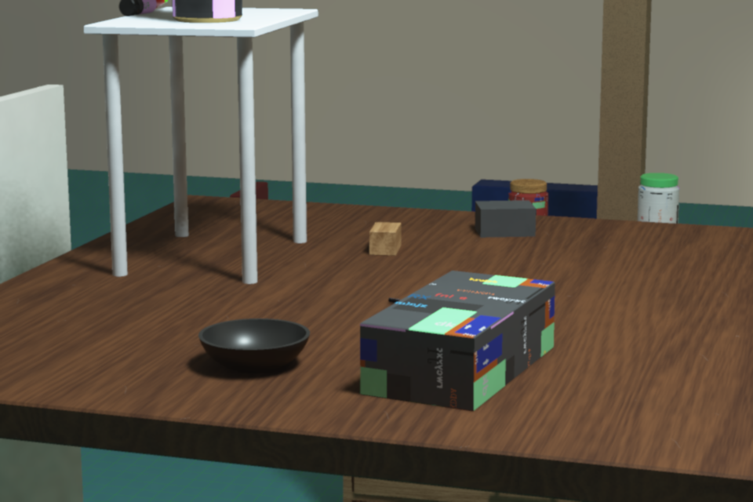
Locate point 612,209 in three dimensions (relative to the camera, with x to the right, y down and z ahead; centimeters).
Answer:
(45.2, -7.9, 302.7)

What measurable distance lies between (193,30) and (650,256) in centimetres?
51.4

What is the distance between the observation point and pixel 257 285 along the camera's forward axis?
1.482m

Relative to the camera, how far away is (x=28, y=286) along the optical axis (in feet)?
4.861

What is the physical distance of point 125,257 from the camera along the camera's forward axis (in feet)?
4.982

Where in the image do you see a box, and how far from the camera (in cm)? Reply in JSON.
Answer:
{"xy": [456, 340], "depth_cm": 112.5}

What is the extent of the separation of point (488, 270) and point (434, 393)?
41.1 cm

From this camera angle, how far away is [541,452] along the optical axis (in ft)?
3.453

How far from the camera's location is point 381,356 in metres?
1.155

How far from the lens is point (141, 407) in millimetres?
1143

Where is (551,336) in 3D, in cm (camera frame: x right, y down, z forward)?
(14.2, 6.9, 127.8)

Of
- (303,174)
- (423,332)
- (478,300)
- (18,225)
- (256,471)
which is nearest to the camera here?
(423,332)

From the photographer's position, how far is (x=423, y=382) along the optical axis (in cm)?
114.4

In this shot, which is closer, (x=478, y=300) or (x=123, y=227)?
(x=478, y=300)

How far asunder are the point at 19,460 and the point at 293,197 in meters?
0.520

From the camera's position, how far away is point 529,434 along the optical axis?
3.560 ft

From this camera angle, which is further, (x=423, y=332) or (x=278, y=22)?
(x=278, y=22)

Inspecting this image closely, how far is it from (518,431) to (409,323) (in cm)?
12.0
